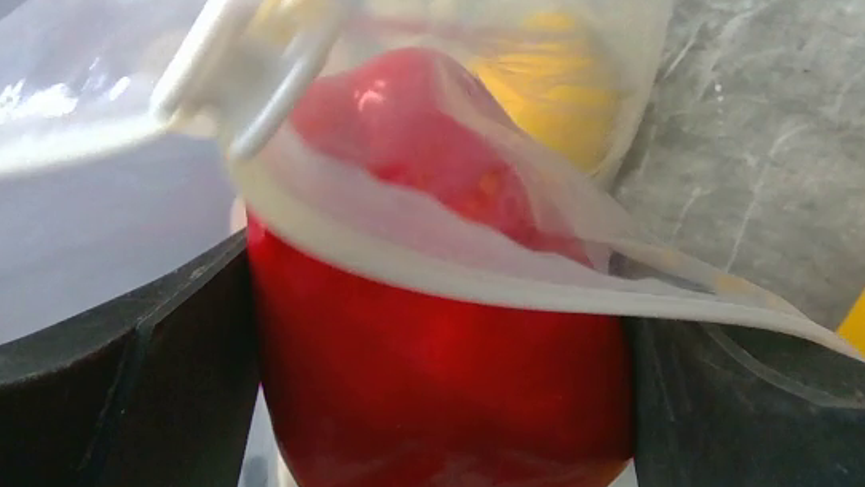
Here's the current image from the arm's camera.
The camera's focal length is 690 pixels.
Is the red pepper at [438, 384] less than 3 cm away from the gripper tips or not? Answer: No
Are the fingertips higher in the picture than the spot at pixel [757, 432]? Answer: Yes
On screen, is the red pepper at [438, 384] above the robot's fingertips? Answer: No
